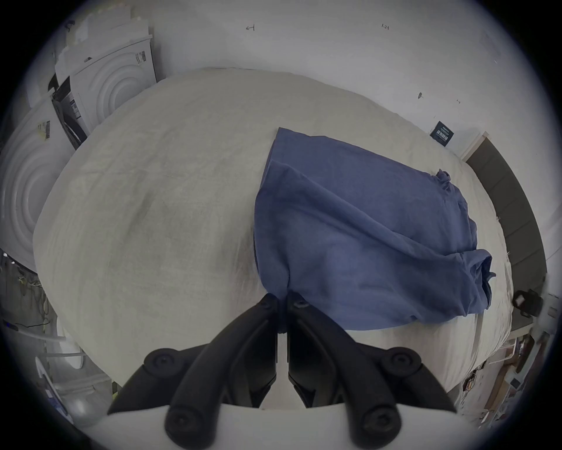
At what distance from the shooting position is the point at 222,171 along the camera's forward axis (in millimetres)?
238

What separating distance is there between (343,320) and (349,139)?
36.6cm

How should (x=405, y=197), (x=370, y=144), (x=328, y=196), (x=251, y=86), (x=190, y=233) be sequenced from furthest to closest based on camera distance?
1. (x=251, y=86)
2. (x=370, y=144)
3. (x=405, y=197)
4. (x=328, y=196)
5. (x=190, y=233)

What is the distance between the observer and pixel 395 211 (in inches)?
9.78

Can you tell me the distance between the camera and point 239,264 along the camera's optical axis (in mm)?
182

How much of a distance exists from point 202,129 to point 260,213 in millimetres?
245

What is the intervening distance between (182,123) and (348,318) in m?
0.477

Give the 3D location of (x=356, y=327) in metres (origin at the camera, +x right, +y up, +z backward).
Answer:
(0.092, -0.125, -0.166)

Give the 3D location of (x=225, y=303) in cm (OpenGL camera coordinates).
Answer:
(-6.0, -8.4, -16.1)

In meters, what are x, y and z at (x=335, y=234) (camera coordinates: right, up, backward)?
(0.067, -0.011, -0.201)

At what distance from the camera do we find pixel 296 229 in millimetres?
193

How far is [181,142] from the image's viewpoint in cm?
26.0

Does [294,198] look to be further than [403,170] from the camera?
No

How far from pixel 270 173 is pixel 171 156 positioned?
0.620 feet

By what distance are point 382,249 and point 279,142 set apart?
0.816ft

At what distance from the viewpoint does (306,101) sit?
0.409 m

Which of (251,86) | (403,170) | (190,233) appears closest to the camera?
(190,233)

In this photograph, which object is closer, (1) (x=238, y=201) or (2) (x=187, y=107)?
(1) (x=238, y=201)

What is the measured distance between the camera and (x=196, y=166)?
23.7cm

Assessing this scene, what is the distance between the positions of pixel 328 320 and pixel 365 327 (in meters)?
0.145

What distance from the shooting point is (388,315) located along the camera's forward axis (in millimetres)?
171

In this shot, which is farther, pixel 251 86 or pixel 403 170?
pixel 251 86

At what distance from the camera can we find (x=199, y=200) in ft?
0.692
